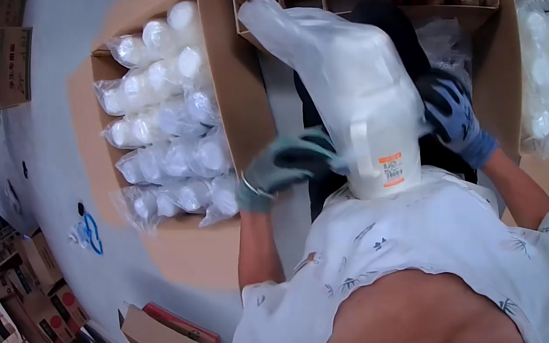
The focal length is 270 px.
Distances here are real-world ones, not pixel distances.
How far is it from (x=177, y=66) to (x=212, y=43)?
12.3cm

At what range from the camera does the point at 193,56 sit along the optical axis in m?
0.641

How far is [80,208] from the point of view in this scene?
65.70 inches

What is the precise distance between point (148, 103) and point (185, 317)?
1532 mm

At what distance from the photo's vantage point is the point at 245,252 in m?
0.392

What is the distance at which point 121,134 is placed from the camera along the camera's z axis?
2.712ft

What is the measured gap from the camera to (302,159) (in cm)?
32.7

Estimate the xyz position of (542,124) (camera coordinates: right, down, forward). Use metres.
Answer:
(0.644, -0.089, 0.396)

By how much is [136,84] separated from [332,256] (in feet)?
2.579

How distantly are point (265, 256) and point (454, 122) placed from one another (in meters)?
0.333

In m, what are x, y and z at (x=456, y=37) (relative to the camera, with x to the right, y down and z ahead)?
(0.480, -0.351, 0.528)

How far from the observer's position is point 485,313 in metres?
0.122

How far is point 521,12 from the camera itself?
335mm

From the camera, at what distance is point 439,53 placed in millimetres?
572

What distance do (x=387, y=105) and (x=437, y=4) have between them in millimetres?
475

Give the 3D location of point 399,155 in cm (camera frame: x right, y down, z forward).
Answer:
(16.7, -1.9, 33.3)

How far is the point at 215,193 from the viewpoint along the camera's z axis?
78.4 cm

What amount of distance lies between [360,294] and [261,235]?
0.691ft
